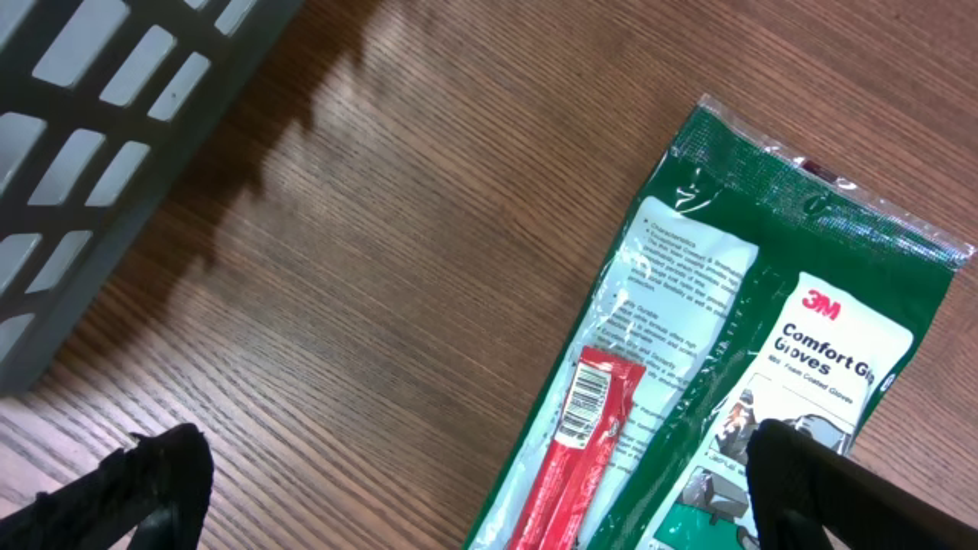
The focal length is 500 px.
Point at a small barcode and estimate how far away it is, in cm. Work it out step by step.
Pixel: (589, 387)
Endpoints: (571, 447), (595, 369)
Span in the image = sqrt((595 - 571)^2 + (447 - 369)^2) = 82 px
True span: about 3.2 cm
Distance = focal length * true span / span in the image = 500 * 3.2 / 82 = 19.5 cm
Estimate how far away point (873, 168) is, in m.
0.218
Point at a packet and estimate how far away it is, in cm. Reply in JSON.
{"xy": [769, 289], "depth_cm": 20.6}
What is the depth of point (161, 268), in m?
0.220
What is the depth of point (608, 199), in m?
0.219
